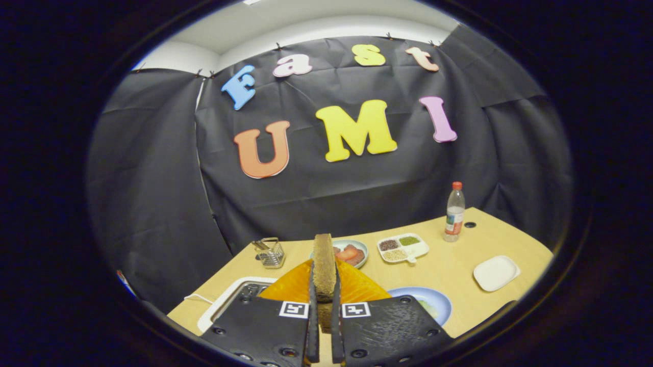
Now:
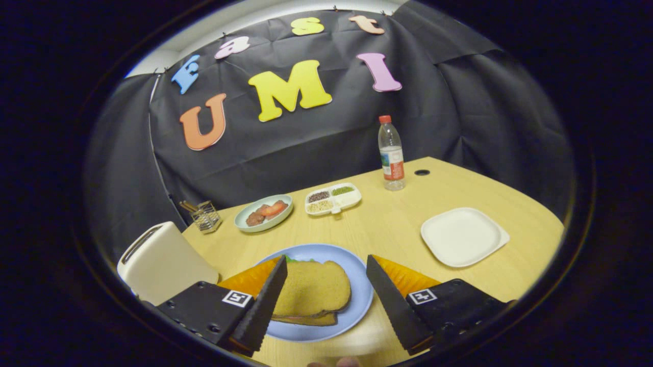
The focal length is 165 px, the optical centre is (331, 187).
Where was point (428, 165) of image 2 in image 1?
[475, 217]
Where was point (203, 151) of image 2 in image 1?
[261, 180]
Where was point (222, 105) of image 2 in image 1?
[285, 135]
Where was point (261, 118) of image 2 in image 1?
[328, 158]
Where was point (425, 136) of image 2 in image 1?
[469, 185]
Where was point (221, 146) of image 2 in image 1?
[281, 178]
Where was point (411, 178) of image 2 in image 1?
[463, 231]
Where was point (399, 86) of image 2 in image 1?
[455, 137]
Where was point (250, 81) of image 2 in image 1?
[317, 114]
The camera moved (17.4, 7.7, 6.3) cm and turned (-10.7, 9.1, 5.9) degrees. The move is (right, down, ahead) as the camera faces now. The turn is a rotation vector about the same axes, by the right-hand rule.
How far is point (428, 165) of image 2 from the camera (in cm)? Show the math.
Same point in image 1: (475, 217)
Lens distortion: too large to triangulate
Depth ≈ 59.6 cm
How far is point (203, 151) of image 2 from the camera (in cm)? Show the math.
Same point in image 1: (261, 180)
Lens distortion: too large to triangulate
Depth ≈ 63.6 cm
